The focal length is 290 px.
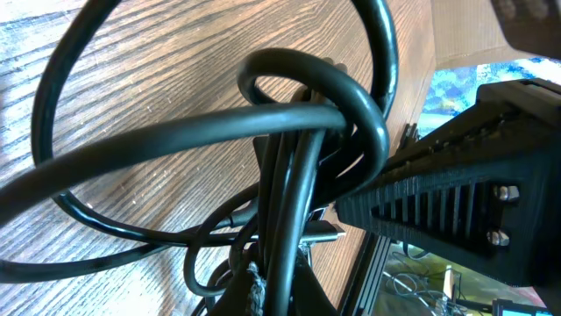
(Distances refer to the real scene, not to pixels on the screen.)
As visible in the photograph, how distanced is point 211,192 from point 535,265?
0.525ft

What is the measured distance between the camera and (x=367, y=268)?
1.205 ft

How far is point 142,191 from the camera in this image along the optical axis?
5.69 inches

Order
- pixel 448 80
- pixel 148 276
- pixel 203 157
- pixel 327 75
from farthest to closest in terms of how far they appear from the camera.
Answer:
1. pixel 448 80
2. pixel 203 157
3. pixel 148 276
4. pixel 327 75

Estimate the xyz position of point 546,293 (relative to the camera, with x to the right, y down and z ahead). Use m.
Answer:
(0.102, 0.052, 0.109)

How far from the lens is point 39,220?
0.365 feet

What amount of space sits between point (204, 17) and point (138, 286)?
0.156m

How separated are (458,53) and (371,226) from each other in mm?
890

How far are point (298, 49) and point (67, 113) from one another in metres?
0.191

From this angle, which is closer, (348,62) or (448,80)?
(348,62)

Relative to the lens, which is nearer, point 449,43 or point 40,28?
point 40,28

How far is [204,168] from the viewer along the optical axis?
0.176 metres

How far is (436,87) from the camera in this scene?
3.008ft

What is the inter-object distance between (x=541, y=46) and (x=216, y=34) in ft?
0.528

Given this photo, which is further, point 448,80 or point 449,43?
point 448,80

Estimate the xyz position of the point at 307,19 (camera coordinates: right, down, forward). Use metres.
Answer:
(0.024, -0.130, 0.266)

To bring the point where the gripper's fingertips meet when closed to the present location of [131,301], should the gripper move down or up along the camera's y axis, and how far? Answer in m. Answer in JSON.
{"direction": "down", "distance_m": 0.038}

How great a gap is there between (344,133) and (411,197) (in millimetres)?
72

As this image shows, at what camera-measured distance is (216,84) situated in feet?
0.594

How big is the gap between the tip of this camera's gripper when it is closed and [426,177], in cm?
6.6

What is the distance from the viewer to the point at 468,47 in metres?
0.789

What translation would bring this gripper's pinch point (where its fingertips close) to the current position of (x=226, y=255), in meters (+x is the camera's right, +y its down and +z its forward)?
(-0.036, 0.032, 0.097)

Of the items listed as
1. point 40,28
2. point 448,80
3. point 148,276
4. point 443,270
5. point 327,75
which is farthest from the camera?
point 443,270

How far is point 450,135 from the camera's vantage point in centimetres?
12.0

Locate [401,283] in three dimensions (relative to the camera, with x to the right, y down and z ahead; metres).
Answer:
(0.632, 0.656, 1.483)

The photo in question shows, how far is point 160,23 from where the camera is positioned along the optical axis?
5.90 inches

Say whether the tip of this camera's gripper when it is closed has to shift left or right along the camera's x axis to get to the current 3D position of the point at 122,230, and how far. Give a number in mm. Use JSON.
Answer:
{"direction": "left", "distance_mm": 74}
